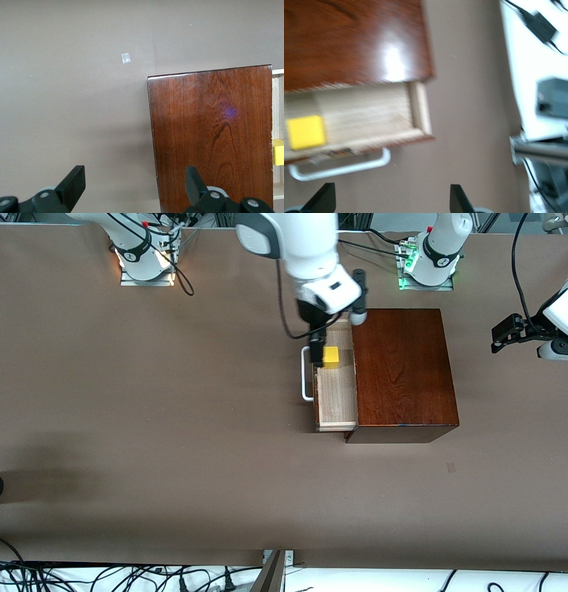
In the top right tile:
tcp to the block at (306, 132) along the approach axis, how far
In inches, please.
about 6.4 inches
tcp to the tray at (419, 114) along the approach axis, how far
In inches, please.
about 8.7 inches
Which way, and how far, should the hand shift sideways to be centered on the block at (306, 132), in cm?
left: 15.4 centimetres
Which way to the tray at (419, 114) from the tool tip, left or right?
right
